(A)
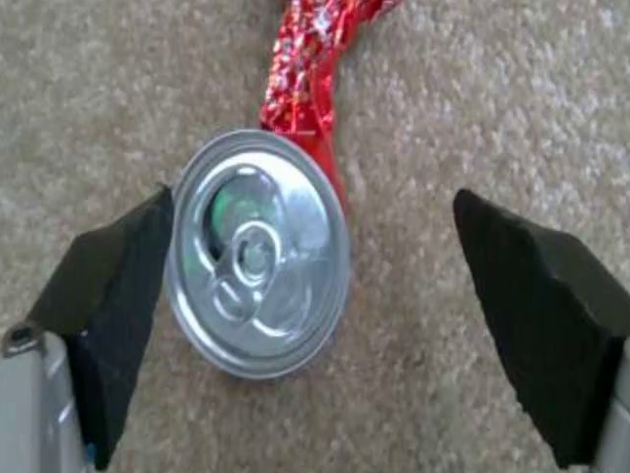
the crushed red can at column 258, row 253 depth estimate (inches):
5.5
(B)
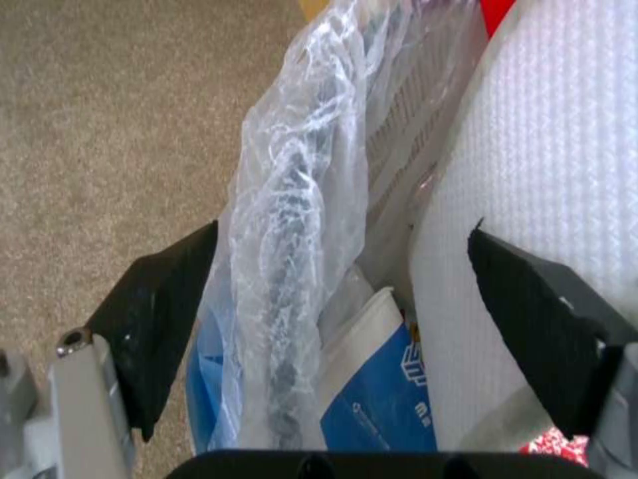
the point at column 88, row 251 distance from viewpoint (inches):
13.2
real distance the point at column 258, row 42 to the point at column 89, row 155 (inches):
9.3
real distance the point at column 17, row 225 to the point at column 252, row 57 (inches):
11.9
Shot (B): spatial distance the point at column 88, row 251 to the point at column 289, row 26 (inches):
13.3
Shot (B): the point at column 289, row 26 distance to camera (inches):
18.4
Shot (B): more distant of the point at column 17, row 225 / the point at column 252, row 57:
point at column 252, row 57
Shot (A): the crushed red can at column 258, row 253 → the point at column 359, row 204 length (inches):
1.6
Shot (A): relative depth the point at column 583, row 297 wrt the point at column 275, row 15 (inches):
-3.7
